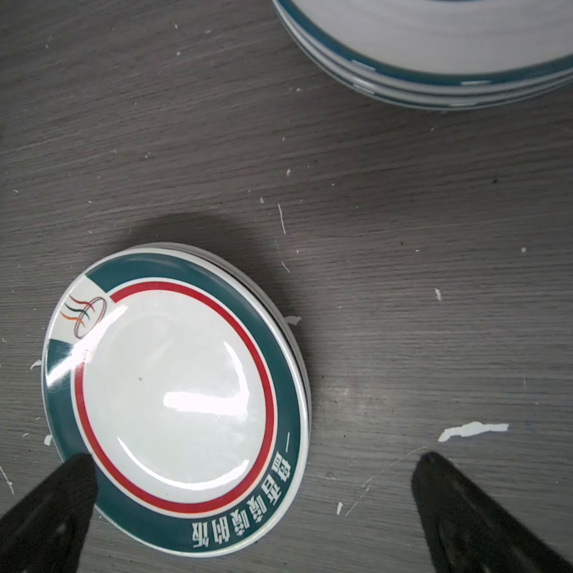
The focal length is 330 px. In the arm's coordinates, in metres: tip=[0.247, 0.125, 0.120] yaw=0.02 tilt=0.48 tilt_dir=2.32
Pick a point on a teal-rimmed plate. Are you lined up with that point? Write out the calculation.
Teal-rimmed plate: pixel (174, 385)
Going straight down, the gripper lands at: (322, 350)
Gap right in the image ~ -0.084 m
Gap up in the image ~ -0.022 m
Image right, in the arm's axes = (cos(yaw), sin(yaw)) = (cos(0.02), sin(0.02)) = (1.000, 0.020)
Image up, in the arm's axes = (-sin(yaw), cos(yaw)) = (-0.020, 1.000)
Move = gap right * image right + gap up * image up = -0.084 * (1.000, 0.020) + (-0.022) * (-0.020, 1.000) = (-0.084, -0.024) m
Goal = tip + move = (0.247, 0.125) + (-0.084, -0.024) = (0.163, 0.101) m
Length of the move = sqrt((-0.084)**2 + (-0.024)**2) = 0.087 m
Lined up (within 0.02 m)? 0.087 >= 0.02, so no
